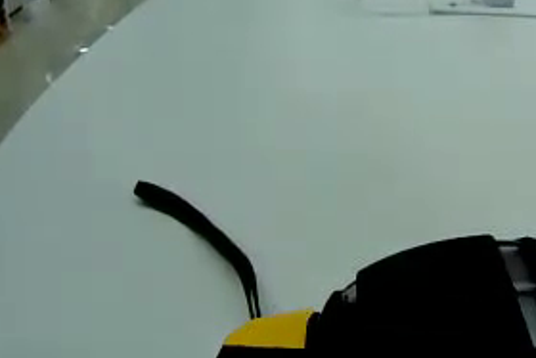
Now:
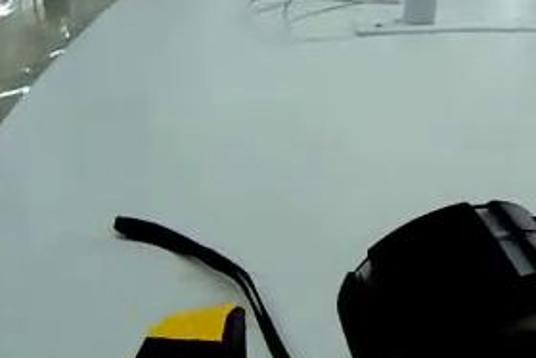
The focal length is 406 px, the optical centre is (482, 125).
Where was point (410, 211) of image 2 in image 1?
[450, 211]
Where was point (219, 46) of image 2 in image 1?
[284, 16]
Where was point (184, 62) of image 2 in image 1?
[246, 29]
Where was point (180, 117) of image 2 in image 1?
[230, 85]
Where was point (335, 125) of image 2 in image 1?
[389, 107]
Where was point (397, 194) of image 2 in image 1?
[440, 190]
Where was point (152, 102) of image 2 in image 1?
[205, 68]
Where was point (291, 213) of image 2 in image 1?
[321, 198]
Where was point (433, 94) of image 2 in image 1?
[501, 83]
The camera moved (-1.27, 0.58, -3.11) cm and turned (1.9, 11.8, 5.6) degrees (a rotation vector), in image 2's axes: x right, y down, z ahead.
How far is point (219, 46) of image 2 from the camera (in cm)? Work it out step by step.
Match in image 1: (284, 16)
Lens distortion: too large to triangulate
Depth ≈ 40.0 cm
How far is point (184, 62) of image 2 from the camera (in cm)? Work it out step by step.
Match in image 1: (246, 29)
Lens distortion: too large to triangulate
Depth ≈ 35.5 cm
